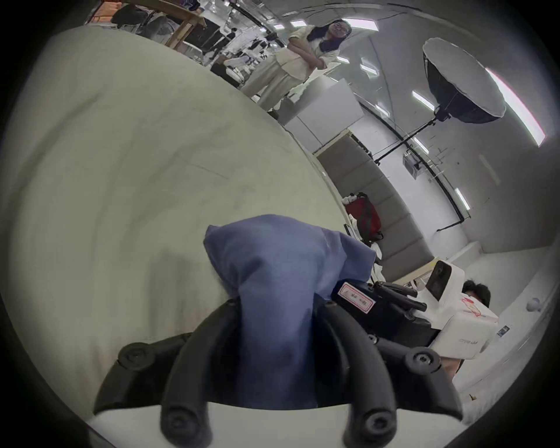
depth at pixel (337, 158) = 1.185 m
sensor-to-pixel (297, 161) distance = 0.632 m
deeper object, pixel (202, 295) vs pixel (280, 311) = pixel (202, 295)
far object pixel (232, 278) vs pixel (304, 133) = pixel (304, 133)
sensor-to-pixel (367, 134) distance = 5.982 m
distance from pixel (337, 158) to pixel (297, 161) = 0.718 m
